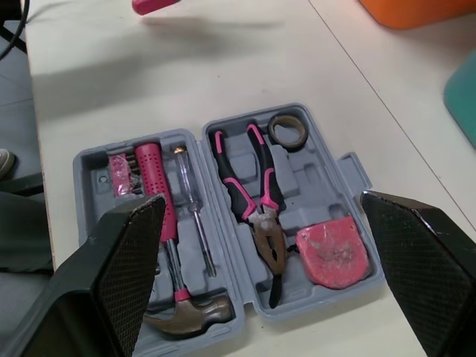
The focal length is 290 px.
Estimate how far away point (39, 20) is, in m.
0.389
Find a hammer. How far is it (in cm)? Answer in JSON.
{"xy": [192, 319], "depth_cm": 22.9}
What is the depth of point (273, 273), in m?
0.247
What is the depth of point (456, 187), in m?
0.313
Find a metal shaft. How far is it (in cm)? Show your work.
Position in the image: (189, 187)
Endpoints: (179, 147), (211, 276)
Size in the image = sqrt((211 - 179)^2 + (276 - 147)^2) = 133 px
True size ≈ 13.0 cm
Depth = focal length * true size / size in the image = 290 * 13.0 / 133 = 28.3 cm
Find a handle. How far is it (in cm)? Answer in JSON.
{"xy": [243, 206], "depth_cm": 27.2}
